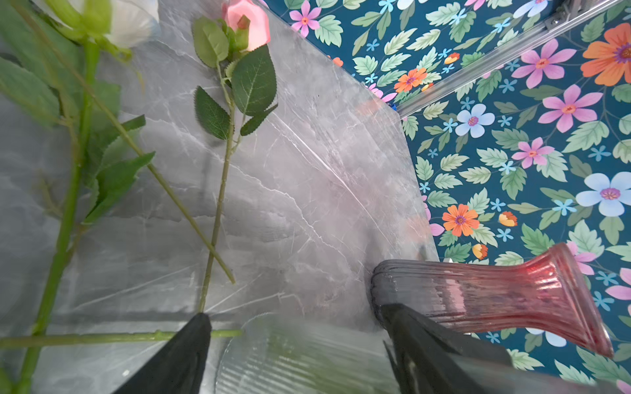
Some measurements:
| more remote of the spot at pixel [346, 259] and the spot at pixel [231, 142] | The spot at pixel [346, 259]. |
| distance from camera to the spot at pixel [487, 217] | 0.620 m. |
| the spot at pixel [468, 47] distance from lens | 0.539 m. |
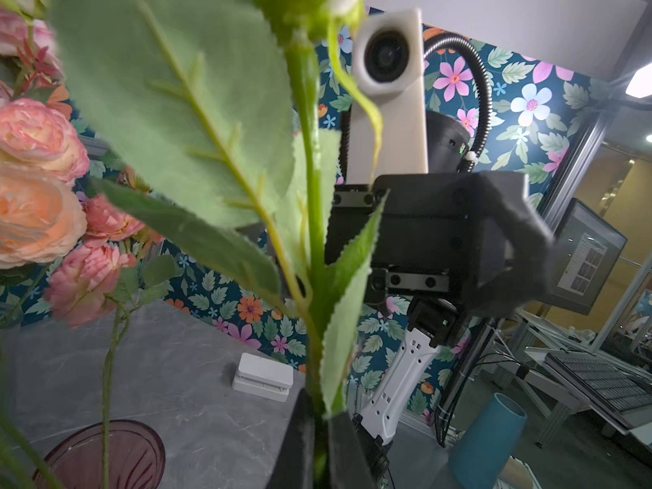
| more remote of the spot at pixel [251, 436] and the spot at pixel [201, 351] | The spot at pixel [201, 351]. |
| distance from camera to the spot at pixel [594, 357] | 0.676 m. |
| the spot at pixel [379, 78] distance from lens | 0.150 m. |
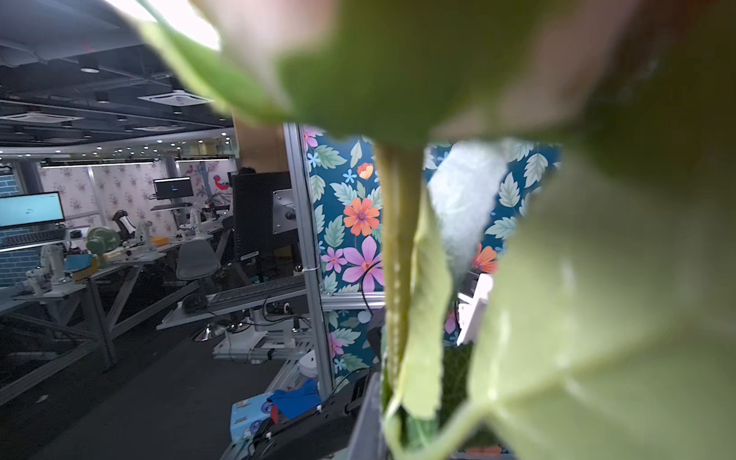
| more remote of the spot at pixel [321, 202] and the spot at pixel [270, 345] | The spot at pixel [270, 345]. |
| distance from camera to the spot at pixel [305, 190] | 0.705 m. |
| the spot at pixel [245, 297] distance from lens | 0.882 m. |
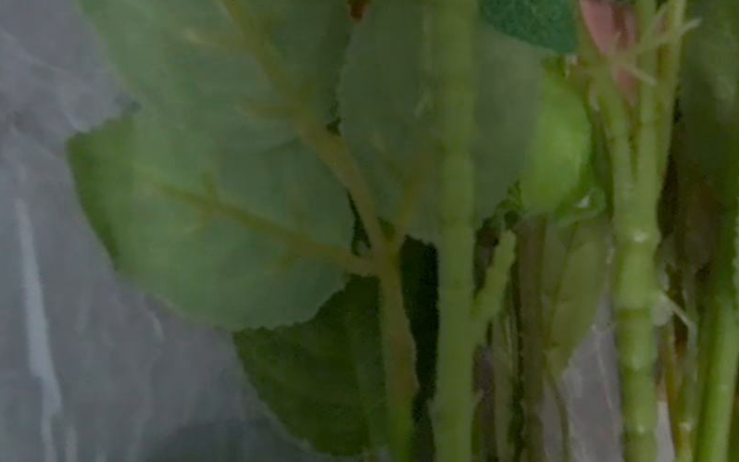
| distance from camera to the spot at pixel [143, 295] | 0.113 m. |
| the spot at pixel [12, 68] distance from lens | 0.110 m. |
